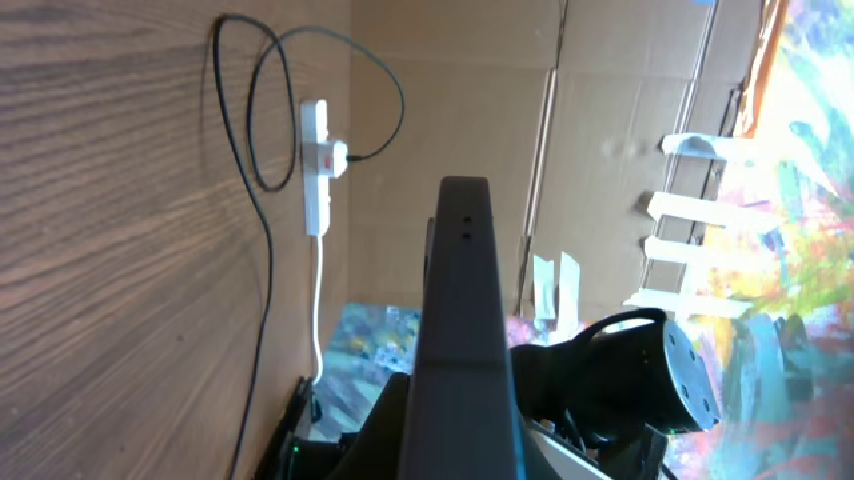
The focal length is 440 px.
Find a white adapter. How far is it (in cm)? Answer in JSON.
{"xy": [324, 154], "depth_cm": 62.7}
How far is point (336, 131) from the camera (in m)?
0.86
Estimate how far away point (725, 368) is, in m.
1.17
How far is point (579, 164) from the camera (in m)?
0.99
